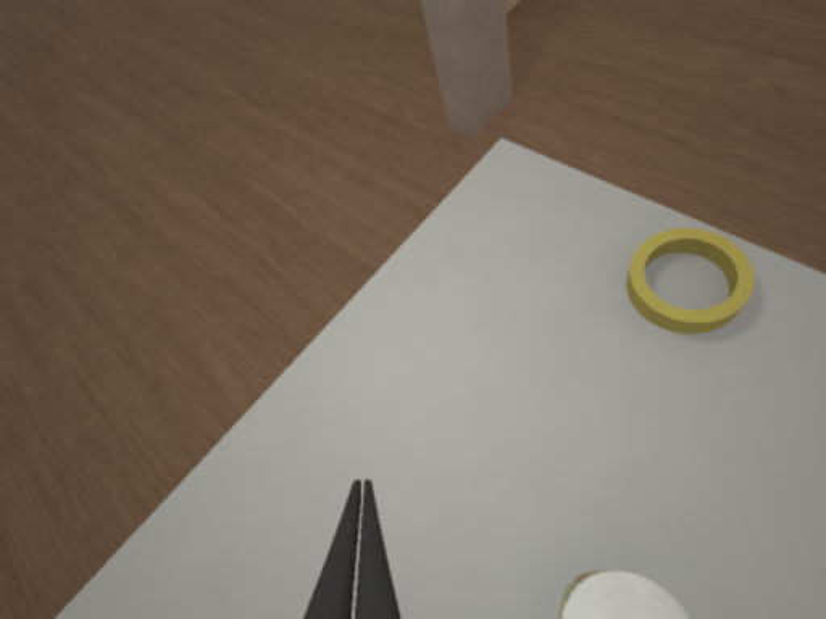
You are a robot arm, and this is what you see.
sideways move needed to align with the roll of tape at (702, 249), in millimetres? 303 mm to the right
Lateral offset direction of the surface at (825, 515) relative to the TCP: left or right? Right
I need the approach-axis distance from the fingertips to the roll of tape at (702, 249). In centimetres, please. 32.9 cm
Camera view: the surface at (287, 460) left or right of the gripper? Left
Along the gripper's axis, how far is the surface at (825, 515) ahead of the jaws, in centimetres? 14.3 cm
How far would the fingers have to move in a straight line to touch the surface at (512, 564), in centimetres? 31.1 cm
